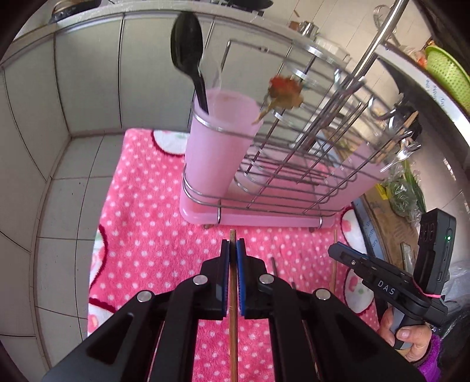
spatial distance the pink cup at (214,154) to the pink dotted cloth at (146,247) = 15 centimetres
nearer of the pink cup and the pink dotted cloth = The pink cup
the pink cup width = 5 centimetres
